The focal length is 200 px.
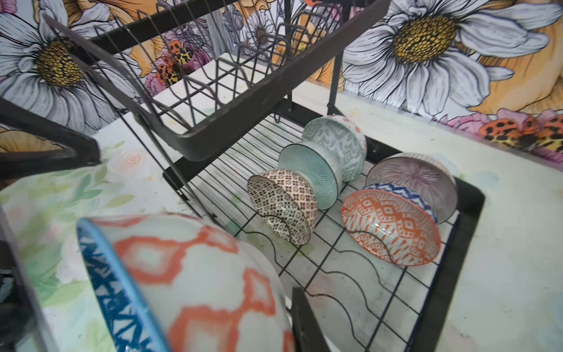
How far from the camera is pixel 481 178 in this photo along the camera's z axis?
1.183 ft

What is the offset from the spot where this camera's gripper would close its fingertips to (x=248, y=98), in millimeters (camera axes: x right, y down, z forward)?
(-16, -100, 25)

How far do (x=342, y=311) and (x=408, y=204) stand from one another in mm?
162

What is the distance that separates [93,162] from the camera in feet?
0.441

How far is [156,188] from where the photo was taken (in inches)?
16.01

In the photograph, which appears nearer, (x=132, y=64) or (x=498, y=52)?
(x=498, y=52)

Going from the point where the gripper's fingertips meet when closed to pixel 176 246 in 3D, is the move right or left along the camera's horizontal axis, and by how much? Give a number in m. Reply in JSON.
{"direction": "left", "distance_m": 0.029}

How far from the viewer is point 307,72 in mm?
146

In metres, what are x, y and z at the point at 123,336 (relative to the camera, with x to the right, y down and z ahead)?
(-0.083, 0.076, 0.107)

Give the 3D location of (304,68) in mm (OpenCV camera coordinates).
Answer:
(21, -80, 143)

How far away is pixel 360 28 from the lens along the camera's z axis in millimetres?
176

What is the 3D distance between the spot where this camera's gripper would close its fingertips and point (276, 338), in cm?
3.3

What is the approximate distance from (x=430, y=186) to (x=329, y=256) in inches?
7.19

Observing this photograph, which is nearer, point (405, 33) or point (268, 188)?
point (268, 188)

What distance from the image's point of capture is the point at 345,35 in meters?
0.166

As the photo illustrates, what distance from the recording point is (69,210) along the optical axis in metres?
0.396

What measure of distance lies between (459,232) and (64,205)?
0.711 meters

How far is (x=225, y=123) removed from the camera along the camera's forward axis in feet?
0.372

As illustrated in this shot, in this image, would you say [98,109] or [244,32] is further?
[244,32]

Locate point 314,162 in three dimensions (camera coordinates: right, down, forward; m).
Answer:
(0.056, -0.033, 0.289)

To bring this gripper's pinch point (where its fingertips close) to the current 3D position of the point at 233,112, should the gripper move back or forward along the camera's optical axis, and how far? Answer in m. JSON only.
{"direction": "forward", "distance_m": 0.020}

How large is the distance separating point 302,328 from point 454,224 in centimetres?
34.8

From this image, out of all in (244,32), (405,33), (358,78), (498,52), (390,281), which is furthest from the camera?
(244,32)

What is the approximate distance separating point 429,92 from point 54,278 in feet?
2.609

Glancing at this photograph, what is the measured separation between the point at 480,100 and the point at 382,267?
1.270 ft

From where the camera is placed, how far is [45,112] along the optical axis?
1.582 feet

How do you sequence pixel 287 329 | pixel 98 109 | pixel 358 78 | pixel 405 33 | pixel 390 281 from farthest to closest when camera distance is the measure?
1. pixel 98 109
2. pixel 358 78
3. pixel 405 33
4. pixel 390 281
5. pixel 287 329
